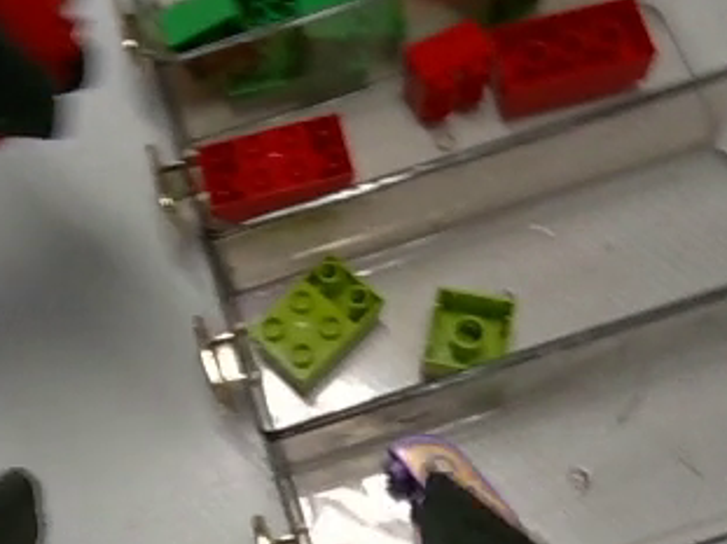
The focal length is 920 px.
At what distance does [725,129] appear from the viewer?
0.411m

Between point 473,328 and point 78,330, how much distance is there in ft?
0.552

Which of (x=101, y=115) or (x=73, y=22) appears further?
(x=101, y=115)

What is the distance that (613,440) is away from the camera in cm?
36.8

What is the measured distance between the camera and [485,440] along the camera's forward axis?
14.45 inches

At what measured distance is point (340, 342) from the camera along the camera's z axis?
0.365 meters

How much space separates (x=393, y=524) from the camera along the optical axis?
0.355 meters

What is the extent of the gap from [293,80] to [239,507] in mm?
186

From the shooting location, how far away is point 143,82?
43.9 centimetres

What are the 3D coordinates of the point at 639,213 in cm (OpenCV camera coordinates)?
(11.6, -2.3, 40.7)

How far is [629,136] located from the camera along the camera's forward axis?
389 millimetres

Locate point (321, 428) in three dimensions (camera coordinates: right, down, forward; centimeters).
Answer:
(-1.5, 5.5, 31.8)

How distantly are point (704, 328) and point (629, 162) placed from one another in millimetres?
82

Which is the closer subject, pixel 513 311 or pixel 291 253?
pixel 513 311

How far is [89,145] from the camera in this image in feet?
1.401

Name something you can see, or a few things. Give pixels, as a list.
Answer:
- purple brick (417, 463)

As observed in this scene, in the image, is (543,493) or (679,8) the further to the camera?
(679,8)

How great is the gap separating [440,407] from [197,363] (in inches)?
4.22
